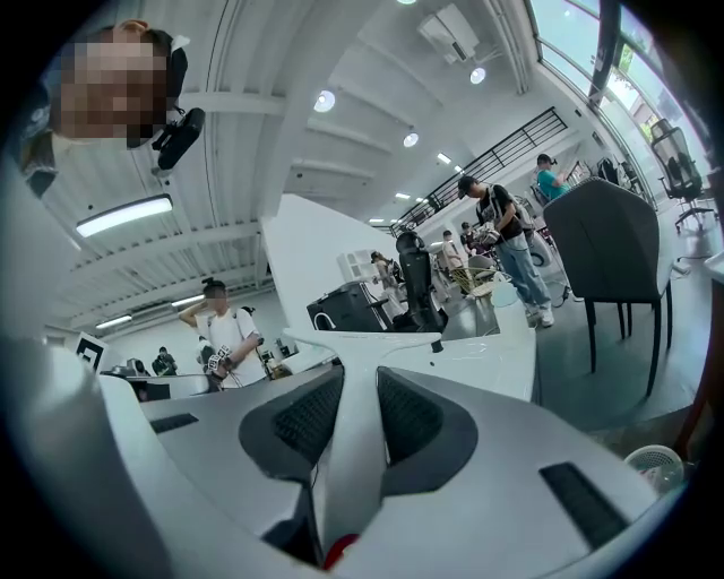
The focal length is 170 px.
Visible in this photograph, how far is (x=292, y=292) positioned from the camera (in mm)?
2064

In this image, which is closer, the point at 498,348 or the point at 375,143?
the point at 498,348

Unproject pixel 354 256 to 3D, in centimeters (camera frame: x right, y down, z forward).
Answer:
(-17.9, -65.3, 360.5)

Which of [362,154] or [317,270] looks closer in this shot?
[317,270]

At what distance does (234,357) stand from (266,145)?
1.88 meters

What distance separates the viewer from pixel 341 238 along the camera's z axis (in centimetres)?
372.4

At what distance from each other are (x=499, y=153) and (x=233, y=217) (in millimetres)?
6875

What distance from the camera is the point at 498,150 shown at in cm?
343.9

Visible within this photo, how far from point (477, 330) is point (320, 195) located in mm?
7052

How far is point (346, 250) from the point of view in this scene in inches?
145.14

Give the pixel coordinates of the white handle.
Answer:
[354, 435]

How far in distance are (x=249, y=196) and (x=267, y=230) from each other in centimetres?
52.7

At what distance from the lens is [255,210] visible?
2.16m

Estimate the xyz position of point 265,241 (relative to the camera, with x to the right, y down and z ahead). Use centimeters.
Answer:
(-127.8, -59.3, 202.2)

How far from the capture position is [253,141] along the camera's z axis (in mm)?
1219

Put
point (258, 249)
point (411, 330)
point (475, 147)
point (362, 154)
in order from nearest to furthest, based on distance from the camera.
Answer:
1. point (411, 330)
2. point (258, 249)
3. point (475, 147)
4. point (362, 154)

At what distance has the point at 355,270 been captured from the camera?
137.16 inches

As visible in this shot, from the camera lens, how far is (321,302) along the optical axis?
212.2cm
